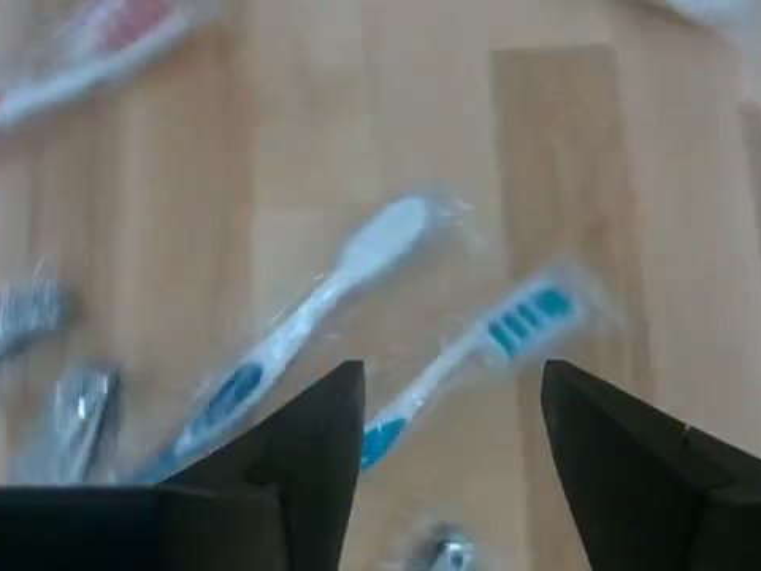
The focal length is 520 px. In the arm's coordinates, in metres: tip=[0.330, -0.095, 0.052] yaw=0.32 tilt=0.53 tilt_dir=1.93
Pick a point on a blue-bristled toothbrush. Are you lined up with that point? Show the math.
Blue-bristled toothbrush: at (500, 333)
Where the gripper would land: (451, 382)
Gap right in the picture ≈ 0.017 m
Gap up in the picture ≈ 0.016 m
Picture right, in the arm's axes = (cos(yaw), sin(yaw)) = (cos(0.32), sin(0.32)) = (0.949, 0.315)
Picture up, in the arm's axes = (-sin(yaw), cos(yaw)) = (-0.315, 0.949)
Move = gap right × picture right + gap up × picture up = 0.017 × (0.949, 0.315) + 0.016 × (-0.315, 0.949) = (0.011, 0.021) m
Target = tip + move = (0.330, -0.095) + (0.011, 0.021) = (0.341, -0.074) m
Distance to move = √(0.011² + 0.021²) = 0.024 m
Lined up (within 0.02 m)? 0.024 ≥ 0.02, so no
